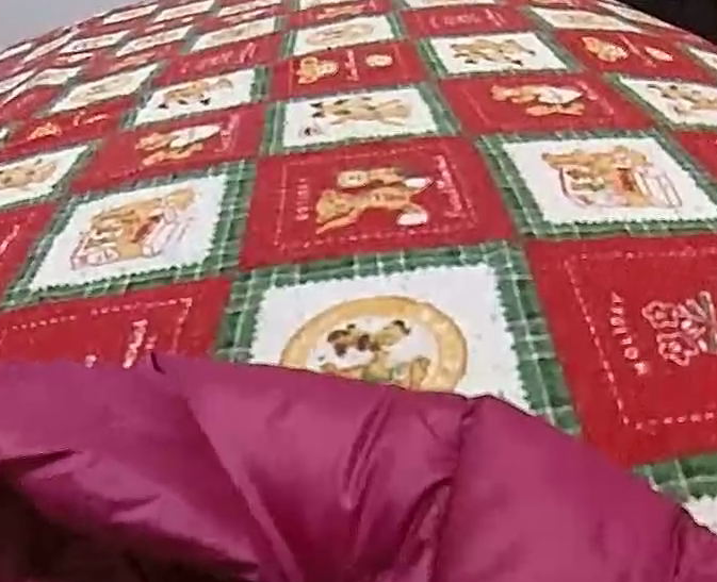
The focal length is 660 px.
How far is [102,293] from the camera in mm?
219

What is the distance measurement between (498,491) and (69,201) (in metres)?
0.26

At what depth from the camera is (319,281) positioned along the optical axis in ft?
0.68

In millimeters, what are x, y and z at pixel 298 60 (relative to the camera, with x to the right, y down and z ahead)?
(-35, -162, 435)

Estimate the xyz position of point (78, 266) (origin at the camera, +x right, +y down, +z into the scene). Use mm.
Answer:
(-106, -13, 237)

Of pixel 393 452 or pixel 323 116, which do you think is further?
pixel 323 116

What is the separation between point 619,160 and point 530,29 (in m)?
0.23

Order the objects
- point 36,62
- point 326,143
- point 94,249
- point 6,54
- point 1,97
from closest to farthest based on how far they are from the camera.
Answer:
point 94,249
point 326,143
point 1,97
point 36,62
point 6,54

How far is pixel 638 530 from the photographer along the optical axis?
9.6 cm

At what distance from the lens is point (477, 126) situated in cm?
29.9

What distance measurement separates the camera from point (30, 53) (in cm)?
76.3

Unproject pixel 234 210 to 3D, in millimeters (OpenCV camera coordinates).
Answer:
(-47, -33, 254)

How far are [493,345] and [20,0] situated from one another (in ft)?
6.00

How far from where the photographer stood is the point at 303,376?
0.441 feet

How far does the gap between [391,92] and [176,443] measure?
28.4 centimetres

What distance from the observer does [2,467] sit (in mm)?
103

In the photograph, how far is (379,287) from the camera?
20.0 cm

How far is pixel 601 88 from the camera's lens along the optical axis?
0.34m

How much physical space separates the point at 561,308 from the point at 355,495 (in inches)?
3.92

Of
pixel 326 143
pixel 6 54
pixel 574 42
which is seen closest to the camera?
pixel 326 143

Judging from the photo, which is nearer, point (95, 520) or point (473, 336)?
point (95, 520)

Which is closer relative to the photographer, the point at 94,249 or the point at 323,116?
the point at 94,249

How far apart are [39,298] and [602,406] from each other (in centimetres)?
19.2
